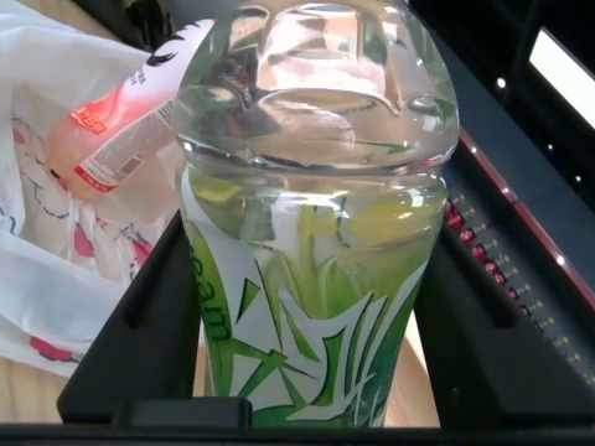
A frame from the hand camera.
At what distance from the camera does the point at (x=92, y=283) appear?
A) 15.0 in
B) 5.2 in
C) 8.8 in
C
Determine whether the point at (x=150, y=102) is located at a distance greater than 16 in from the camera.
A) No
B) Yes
A
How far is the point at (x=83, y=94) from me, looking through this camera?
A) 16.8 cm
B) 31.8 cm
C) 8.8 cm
B
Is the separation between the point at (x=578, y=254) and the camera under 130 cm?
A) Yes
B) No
B
